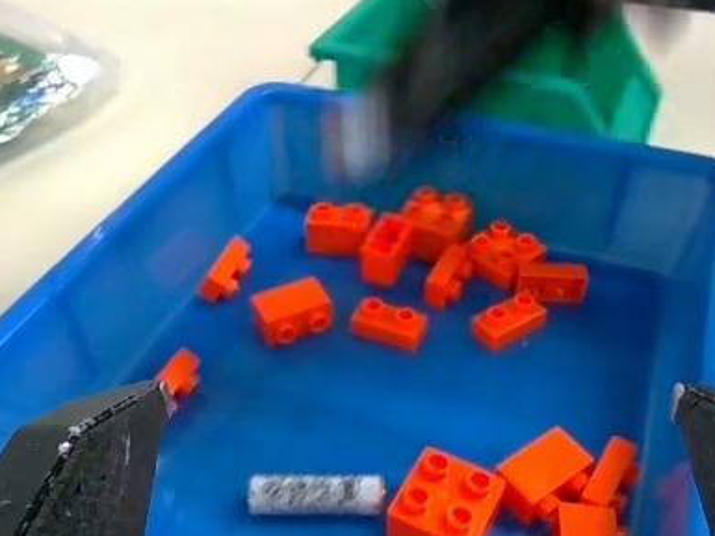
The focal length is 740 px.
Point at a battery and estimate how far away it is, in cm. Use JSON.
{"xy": [275, 494], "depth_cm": 25.3}
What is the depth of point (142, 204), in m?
0.295
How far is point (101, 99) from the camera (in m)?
0.494
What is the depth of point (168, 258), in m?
0.317
